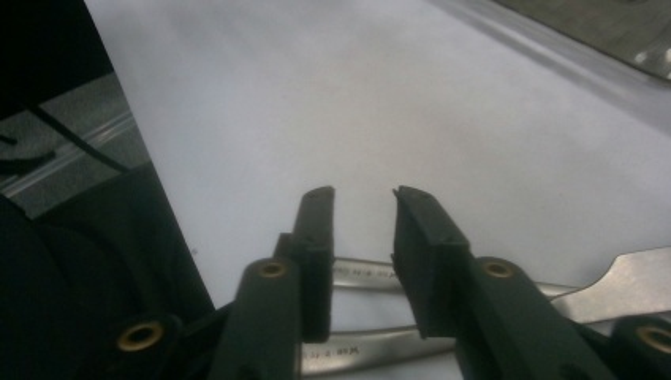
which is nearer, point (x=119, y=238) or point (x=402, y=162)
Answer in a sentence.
Point (x=402, y=162) sits closer.
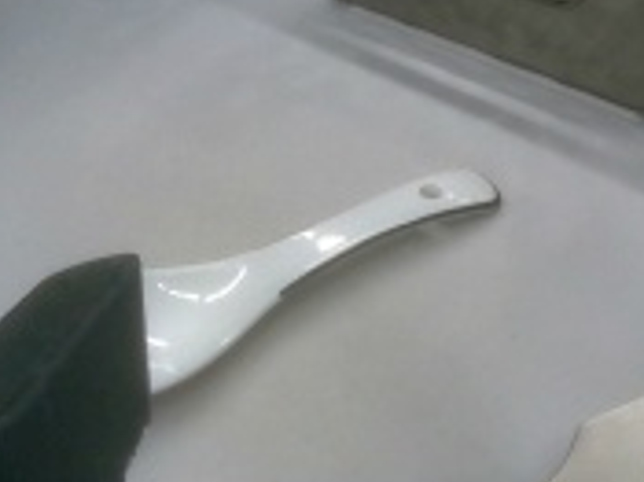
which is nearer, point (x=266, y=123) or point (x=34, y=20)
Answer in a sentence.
Point (x=266, y=123) sits closer.
